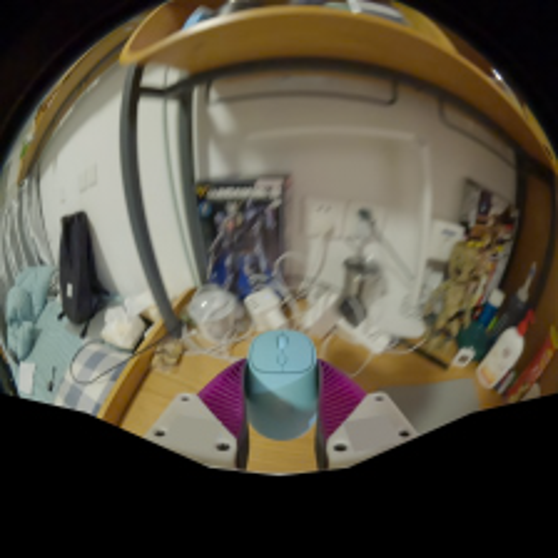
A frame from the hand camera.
more distant of the surface at [310, 225] / the surface at [110, 208] = surface at [110, 208]
more distant of the surface at [342, 444] / the surface at [217, 252] = surface at [217, 252]
viewer distance to the surface at [437, 148] (cm) = 30.4
